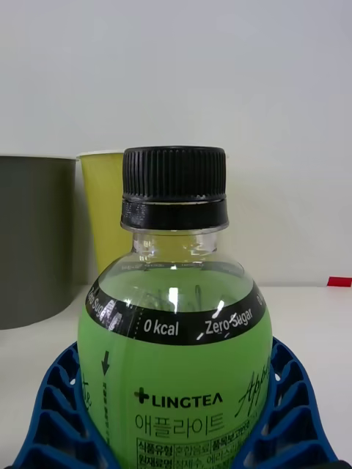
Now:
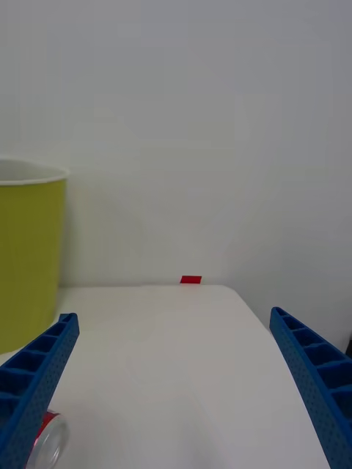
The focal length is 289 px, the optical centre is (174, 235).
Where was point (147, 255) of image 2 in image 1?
[290, 252]
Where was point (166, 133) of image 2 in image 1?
[310, 118]
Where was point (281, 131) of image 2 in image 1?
out of view
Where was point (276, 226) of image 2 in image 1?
out of view
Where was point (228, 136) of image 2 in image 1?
out of view
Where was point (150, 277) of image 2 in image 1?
[293, 278]
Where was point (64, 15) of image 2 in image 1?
[215, 26]
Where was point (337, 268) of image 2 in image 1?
out of view
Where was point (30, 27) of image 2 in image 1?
[186, 42]
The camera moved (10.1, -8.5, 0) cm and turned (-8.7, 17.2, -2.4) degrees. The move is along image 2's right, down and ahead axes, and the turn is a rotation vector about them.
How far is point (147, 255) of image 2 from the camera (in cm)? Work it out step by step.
Same point in image 1: (290, 252)
Lens distortion: small
With the camera's turn undone = (290, 252) rotated by (8.7, -17.2, 2.4) degrees = (198, 211)
Disparity in x = 198 - 147 = 51 px
Pixels from centre = 198 - 174 = 24 px
Depth = (focal length × move right - pixels from centre × move ahead) / disparity = (289 × 10.1 - 24 × 0) / 51 = (2918.9 - 0) / 51 = 2918.9 / 51 = 57.2 cm
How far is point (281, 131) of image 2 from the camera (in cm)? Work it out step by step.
Same point in image 1: out of view, so can't triangulate
Depth ≈ 52.0 cm
